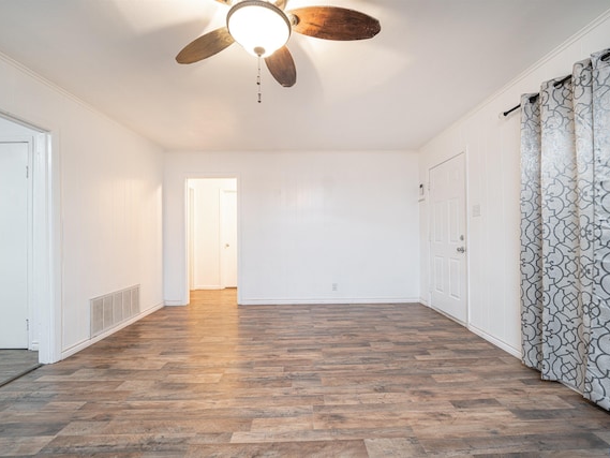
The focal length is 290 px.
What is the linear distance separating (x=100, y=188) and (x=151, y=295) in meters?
1.75

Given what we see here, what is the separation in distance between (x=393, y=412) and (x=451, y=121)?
3.20 m

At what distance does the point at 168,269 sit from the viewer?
15.2ft

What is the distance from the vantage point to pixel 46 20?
1.81m

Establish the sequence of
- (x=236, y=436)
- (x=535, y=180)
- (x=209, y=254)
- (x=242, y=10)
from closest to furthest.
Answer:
(x=242, y=10) < (x=236, y=436) < (x=535, y=180) < (x=209, y=254)

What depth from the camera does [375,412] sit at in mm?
1774

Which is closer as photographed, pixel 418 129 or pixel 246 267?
pixel 418 129

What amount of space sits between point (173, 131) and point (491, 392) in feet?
13.9

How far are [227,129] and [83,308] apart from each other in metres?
2.49

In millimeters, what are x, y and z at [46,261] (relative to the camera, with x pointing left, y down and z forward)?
(2245, 280, 2580)

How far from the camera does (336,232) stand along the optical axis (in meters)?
4.59

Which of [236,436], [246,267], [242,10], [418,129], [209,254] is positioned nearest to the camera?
[242,10]

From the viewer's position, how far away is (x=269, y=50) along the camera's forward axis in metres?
1.52

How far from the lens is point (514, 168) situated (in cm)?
248

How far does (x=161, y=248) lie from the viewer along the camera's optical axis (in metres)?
4.53

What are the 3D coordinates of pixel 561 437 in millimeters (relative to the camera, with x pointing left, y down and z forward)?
(-1413, 1144, 1521)

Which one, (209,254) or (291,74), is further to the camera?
(209,254)

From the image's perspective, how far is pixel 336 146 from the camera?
4340mm

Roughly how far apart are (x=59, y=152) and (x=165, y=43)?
154 cm

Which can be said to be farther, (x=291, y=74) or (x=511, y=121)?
(x=511, y=121)

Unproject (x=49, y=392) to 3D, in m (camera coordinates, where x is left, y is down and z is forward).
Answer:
(1.82, 1.17, 2.12)

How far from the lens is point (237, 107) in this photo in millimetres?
3015

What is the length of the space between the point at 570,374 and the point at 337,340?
1.85m
